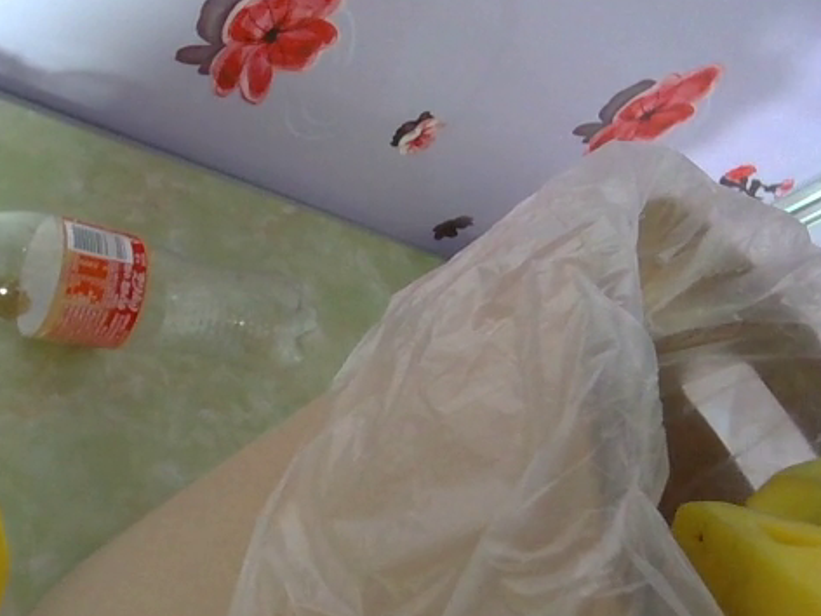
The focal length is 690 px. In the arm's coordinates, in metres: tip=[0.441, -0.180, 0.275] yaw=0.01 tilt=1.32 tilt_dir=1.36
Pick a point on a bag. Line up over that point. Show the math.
Bag: at (536, 437)
Where the gripper would land: below the image
Error right in the image ≈ 0.012 m
Error up in the image ≈ 0.002 m
Image right, in the arm's axes = (cos(yaw), sin(yaw)) = (cos(0.01), sin(0.01)) = (1.000, 0.010)
Image up, in the arm's axes = (-sin(yaw), cos(yaw)) = (-0.010, 1.000)
Move = error right × image right + error up × image up = 0.012 × (1.000, 0.010) + 0.002 × (-0.010, 1.000) = (0.012, 0.002) m
New position = tip + move = (0.441, -0.180) + (0.012, 0.002) = (0.453, -0.178) m
Distance to move = √(0.012² + 0.002²) = 0.012 m
Lined up already (within 0.02 m)? 0.012 < 0.02, so yes
